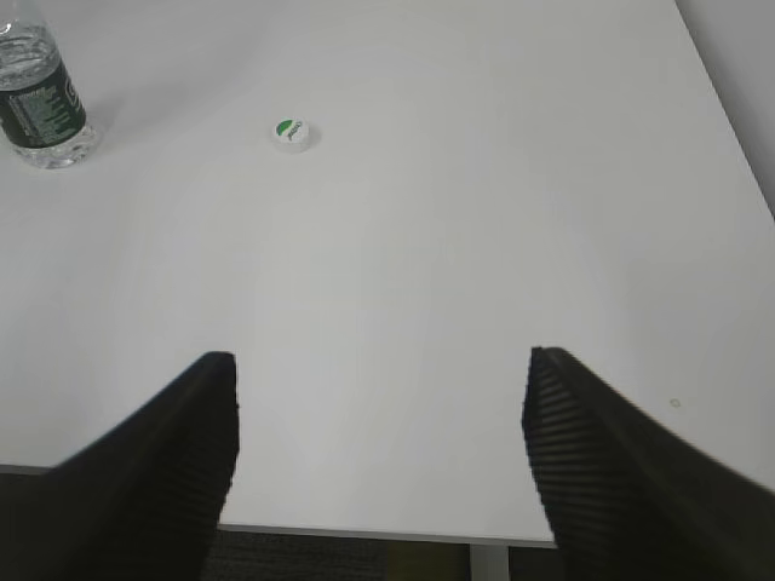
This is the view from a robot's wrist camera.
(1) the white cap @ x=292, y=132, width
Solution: about 2.5 centimetres
